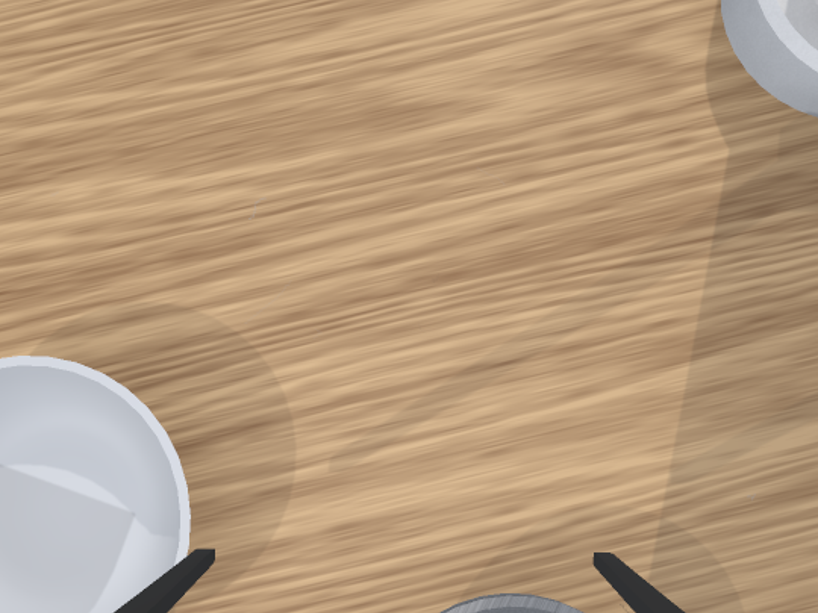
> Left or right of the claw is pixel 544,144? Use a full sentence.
Relative to the end effector, pixel 544,144 falls on the right.
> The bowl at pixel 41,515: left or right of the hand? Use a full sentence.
Relative to the end effector, the bowl at pixel 41,515 falls on the left.
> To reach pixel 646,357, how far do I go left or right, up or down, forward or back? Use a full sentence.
Relative to the jaws and in their own frame, pixel 646,357 is 3.2in right, 2.3in up and 1.0in forward.
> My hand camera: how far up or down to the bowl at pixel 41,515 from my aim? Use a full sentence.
For the arm to point straight at the bowl at pixel 41,515, its up/down shift in the gripper's own frame is 0.2in up.
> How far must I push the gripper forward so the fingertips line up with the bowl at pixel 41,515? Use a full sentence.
Only counting the approach direction, the bowl at pixel 41,515 is forward of the fingertip plane by 0.9in.
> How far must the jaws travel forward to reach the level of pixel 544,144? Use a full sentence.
The gripper's remaining advance to be level with pixel 544,144 is 1.3in.
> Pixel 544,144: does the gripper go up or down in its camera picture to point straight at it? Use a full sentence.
In the gripper's camera frame, the direction toward pixel 544,144 is up.
